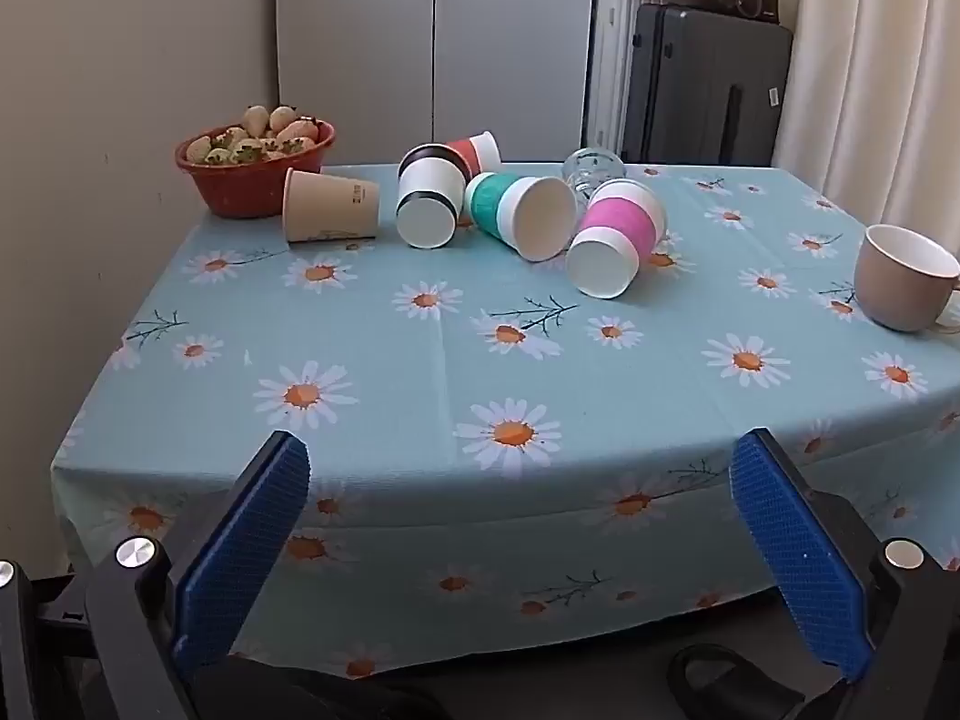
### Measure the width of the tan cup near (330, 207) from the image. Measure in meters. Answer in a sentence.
The real width of the tan cup near (330, 207) is roughly 0.063 meters.

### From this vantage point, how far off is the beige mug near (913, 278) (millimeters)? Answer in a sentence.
Relative to the camera, the beige mug near (913, 278) sits at a depth of 385 millimeters.

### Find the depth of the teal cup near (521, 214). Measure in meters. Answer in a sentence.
In this image, the depth of the teal cup near (521, 214) is roughly 0.471 meters.

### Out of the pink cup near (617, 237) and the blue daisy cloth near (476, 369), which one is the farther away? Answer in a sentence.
Between the blue daisy cloth near (476, 369) and the pink cup near (617, 237), the one that lies farther from the camera is the pink cup.

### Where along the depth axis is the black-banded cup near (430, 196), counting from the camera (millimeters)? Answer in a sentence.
Along the camera's viewing axis, the black-banded cup near (430, 196) is 485 millimeters out.

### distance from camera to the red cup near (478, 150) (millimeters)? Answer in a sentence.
Looking through the camera, the red cup near (478, 150) is about 579 millimeters away.

